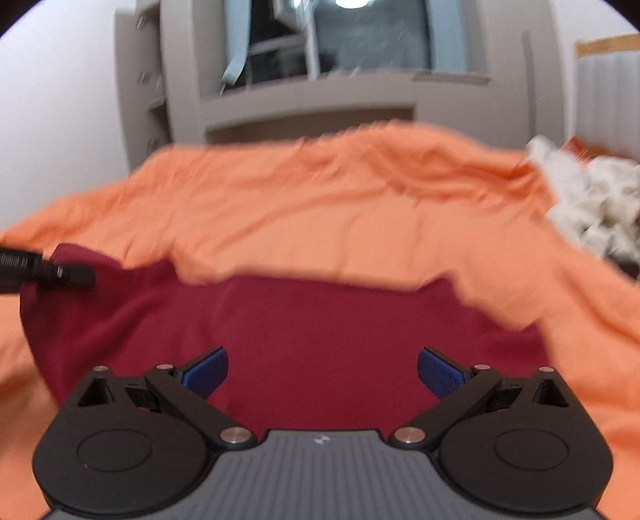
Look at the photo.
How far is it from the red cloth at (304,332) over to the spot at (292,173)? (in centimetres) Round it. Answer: 67 cm.
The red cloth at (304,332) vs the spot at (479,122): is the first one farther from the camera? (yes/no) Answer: No.
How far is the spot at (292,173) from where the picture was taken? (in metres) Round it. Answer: 0.82 m.
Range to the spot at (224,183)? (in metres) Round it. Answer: 0.90 m.
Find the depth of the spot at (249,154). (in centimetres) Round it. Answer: 102 cm.
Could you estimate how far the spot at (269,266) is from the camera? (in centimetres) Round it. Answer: 40 cm.
